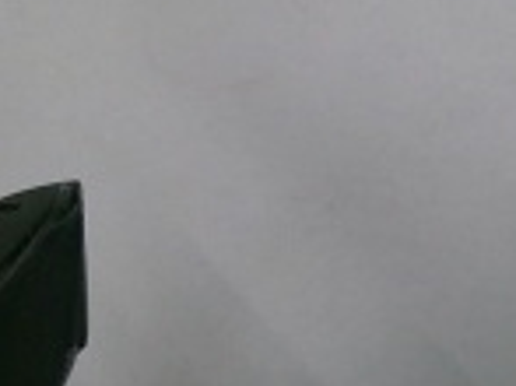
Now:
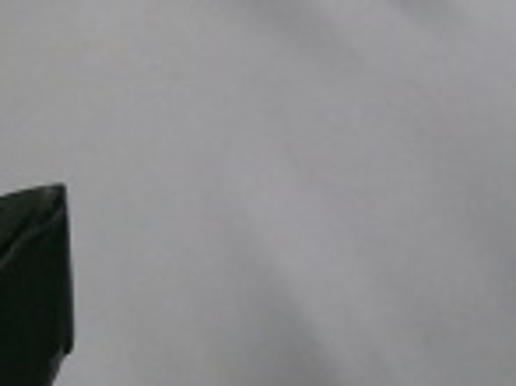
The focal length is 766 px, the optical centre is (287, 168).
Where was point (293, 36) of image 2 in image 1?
out of view
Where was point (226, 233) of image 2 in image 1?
[100, 149]
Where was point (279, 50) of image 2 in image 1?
out of view
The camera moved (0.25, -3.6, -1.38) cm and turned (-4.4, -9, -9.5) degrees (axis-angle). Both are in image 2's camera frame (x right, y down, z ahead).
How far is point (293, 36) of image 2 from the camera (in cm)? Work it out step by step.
Same point in image 1: out of view, so can't triangulate
Depth ~ 21.2 cm
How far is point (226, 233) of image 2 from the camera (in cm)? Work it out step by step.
Same point in image 1: (100, 149)
Lens distortion: small
With the camera's turn undone = (100, 149) rotated by (4.4, 9, 9.5) degrees = (233, 71)
Disparity in y = 71 - 233 = -162 px
Pixels from centre = 71 - 168 = -97 px
Depth = (focal length * move down - pixels from centre * move ahead) / disparity = (766 * (-3.6) - (-97) * (-1.38)) / (-162) = (-2757.6 - 133.86) / (-162) = -2891.46 / (-162) = 17.8 cm
